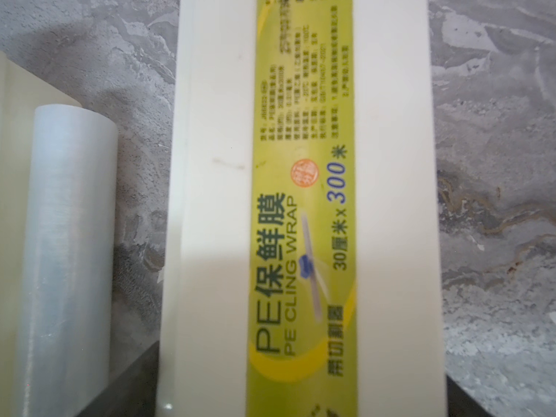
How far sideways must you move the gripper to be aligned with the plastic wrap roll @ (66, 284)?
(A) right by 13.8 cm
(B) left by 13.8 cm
B
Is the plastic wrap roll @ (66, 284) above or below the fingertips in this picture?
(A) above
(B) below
A
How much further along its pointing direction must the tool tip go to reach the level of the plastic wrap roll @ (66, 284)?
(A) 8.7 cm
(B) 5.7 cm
B
